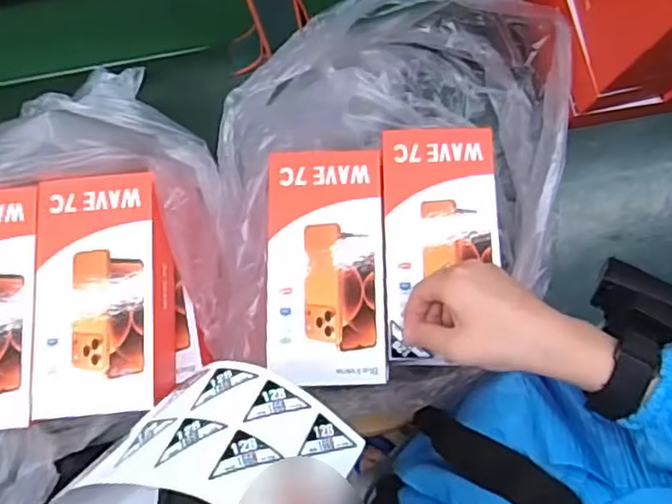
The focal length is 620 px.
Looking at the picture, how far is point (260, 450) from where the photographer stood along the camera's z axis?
379 millimetres

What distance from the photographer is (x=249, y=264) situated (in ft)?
1.752

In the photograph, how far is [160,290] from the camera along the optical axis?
518 mm

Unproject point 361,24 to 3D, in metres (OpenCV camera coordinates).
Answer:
(0.025, -0.219, 0.572)

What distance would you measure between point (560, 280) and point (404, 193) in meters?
0.263

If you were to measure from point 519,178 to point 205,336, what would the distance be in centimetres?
35.3

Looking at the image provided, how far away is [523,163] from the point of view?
2.125 feet

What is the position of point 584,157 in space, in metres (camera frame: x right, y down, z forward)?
(0.282, -0.108, 0.683)

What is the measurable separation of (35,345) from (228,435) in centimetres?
20.8

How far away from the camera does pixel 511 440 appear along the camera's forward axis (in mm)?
495

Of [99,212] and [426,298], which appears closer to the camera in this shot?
[426,298]

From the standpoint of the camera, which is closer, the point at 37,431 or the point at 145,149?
the point at 145,149

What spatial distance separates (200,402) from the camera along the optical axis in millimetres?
406

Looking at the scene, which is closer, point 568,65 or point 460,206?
point 460,206

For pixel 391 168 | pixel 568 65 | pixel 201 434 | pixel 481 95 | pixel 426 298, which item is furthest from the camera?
pixel 481 95

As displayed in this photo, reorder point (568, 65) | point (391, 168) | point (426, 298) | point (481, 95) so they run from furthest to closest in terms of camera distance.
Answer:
point (481, 95) → point (568, 65) → point (391, 168) → point (426, 298)

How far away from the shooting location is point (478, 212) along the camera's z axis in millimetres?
496

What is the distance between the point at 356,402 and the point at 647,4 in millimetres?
441

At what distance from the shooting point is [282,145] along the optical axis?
0.537 metres

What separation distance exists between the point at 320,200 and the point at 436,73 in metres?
0.263

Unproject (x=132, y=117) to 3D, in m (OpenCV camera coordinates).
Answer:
(-0.205, -0.139, 0.629)

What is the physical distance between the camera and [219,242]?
58.1cm

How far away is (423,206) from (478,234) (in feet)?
0.162
